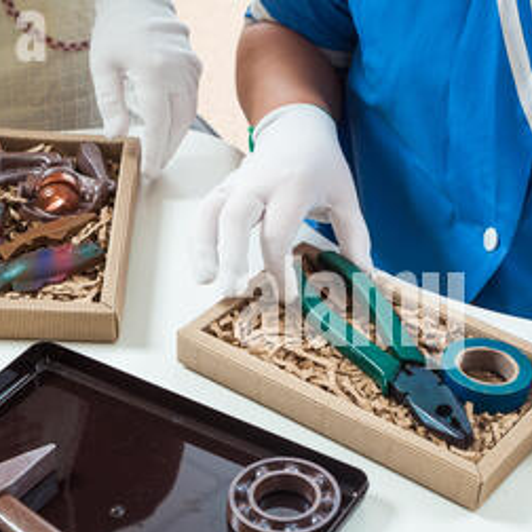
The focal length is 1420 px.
What is the distance between the camera and the white latex glove at 279,201, in mm? Return JSON. -> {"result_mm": 1044}
The blue chocolate tape roll at 488,364 is how far from the camera, in mm? Return JSON. -> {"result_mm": 980}
distance from camera to the green chocolate pliers at 378,362, in mm? Return JSON. -> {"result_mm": 952}
Given the chocolate ball bearing at 281,503 and the point at 81,277, return the one closer to the camera. Return JSON. -> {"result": "chocolate ball bearing at 281,503"}
Compute the depth difference, the point at 476,142 minus the point at 258,446. [mm] Return JSON. -> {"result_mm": 214}
